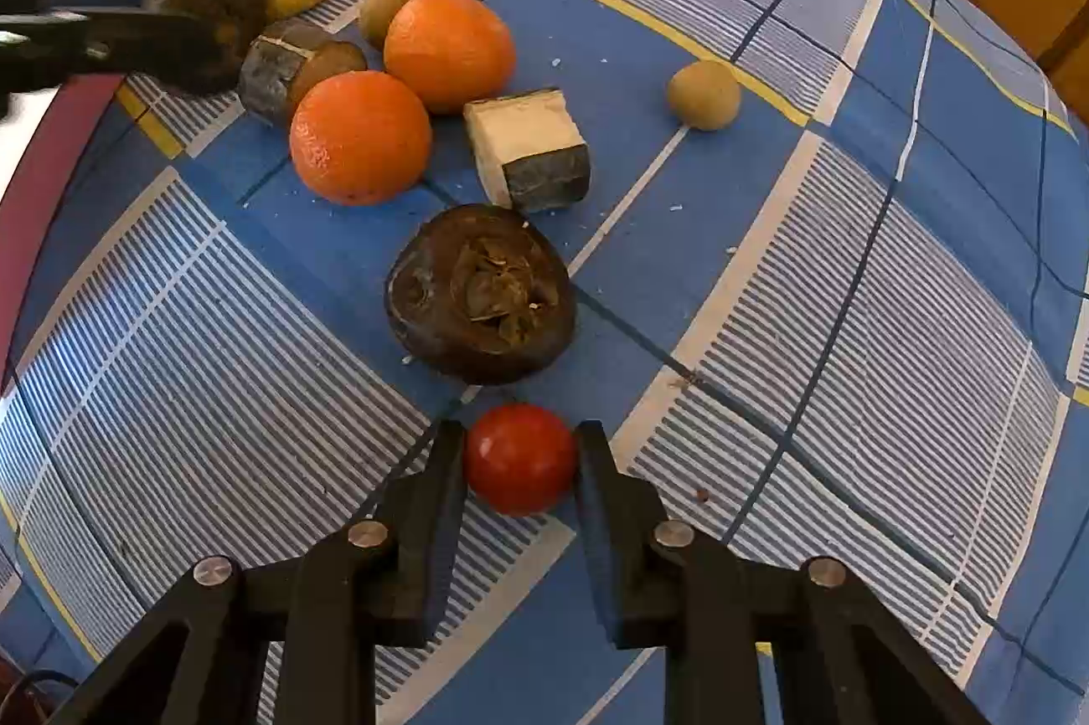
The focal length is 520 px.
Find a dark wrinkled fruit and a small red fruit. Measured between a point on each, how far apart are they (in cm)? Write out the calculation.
Dark wrinkled fruit: pixel (482, 292), depth ≈ 11.8 cm
Small red fruit: pixel (519, 460), depth ≈ 10.6 cm
Offset in the image plane ≈ 3.7 cm
Depth offset = 11.8 - 10.6 = 1.2 cm
Total distance = √(offset in the image plane² + depth offset²) = √(3.7² + 1.2²) = 3.9 cm
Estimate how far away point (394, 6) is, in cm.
15.1
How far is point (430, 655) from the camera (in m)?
0.107
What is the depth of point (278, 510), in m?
0.119
